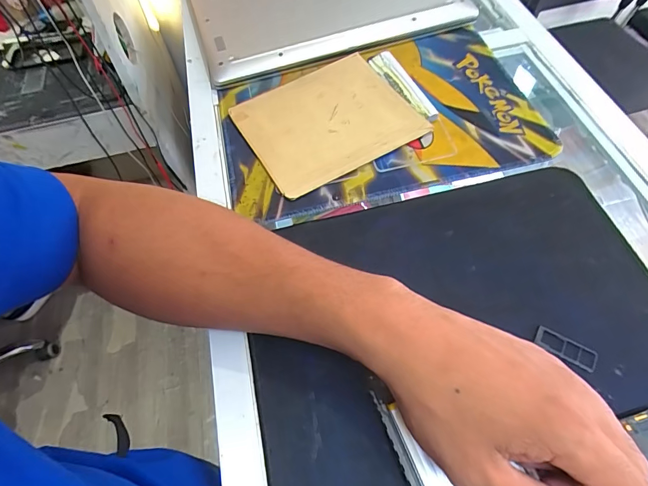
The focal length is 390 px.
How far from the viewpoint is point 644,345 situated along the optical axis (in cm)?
26.5

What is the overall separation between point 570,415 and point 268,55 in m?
0.418

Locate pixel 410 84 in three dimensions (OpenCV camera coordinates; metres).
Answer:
(0.089, -0.162, 0.404)

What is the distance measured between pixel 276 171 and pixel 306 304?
168mm

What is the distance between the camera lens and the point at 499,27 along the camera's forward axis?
0.476m

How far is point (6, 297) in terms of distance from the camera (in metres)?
0.231

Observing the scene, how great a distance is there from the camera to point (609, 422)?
0.617ft

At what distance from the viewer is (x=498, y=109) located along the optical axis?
0.387m

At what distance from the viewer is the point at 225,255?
251mm

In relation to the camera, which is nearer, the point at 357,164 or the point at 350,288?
the point at 350,288

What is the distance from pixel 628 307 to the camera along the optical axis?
279 millimetres

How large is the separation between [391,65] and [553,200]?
8.36 inches

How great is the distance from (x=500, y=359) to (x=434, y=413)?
0.043 metres

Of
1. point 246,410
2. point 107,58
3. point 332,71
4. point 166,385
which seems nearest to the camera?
point 246,410

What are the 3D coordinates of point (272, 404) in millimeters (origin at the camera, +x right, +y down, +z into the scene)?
(-34, 106, 260)

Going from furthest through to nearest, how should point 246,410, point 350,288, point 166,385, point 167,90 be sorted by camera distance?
point 166,385
point 167,90
point 246,410
point 350,288

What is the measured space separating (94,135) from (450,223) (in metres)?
0.898

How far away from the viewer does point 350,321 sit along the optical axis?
0.221m

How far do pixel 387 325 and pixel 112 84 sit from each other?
0.902 m

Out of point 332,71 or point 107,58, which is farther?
point 107,58

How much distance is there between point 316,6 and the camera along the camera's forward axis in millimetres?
571

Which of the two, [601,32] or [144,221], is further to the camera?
[601,32]

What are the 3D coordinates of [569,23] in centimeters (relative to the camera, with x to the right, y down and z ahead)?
(94.9, -85.0, 152.0)
